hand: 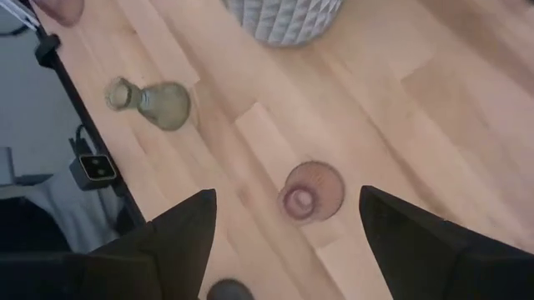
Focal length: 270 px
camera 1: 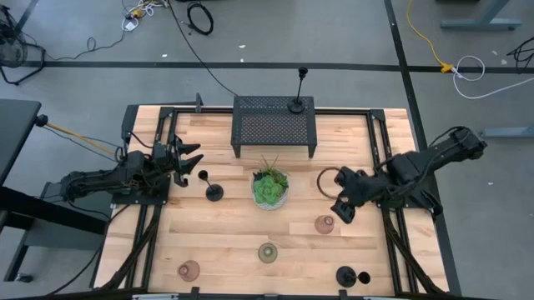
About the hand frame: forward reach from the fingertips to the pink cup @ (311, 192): 11.3 cm
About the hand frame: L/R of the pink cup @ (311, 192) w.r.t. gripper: right
